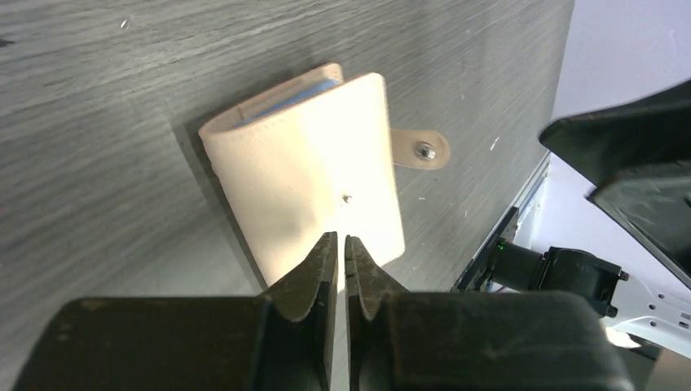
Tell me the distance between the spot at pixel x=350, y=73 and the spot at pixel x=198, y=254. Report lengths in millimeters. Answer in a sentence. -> The actual distance between the spot at pixel x=350, y=73 and the spot at pixel x=198, y=254 is close to 117 millimeters.
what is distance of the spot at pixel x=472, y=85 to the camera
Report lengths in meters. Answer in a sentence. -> From the viewpoint of this photo, the spot at pixel x=472, y=85 is 0.312 meters away.
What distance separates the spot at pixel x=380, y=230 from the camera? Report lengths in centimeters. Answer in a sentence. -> The spot at pixel x=380, y=230 sits 16.8 centimeters from the camera.
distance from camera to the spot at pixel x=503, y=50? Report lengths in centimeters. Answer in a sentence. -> The distance from the camera to the spot at pixel x=503, y=50 is 34.5 centimeters.
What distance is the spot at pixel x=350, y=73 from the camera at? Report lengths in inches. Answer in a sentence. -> The spot at pixel x=350, y=73 appears at a camera distance of 7.3 inches.
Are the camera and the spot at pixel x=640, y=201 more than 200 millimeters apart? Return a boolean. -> False
